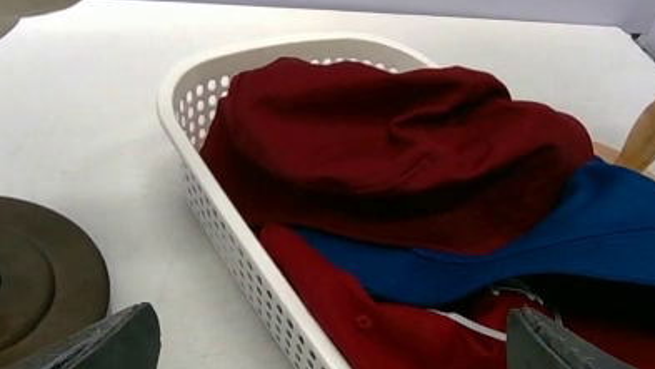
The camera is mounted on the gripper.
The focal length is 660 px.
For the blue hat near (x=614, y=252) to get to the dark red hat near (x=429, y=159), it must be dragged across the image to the left.
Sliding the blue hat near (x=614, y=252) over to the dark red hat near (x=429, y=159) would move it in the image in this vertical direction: up.
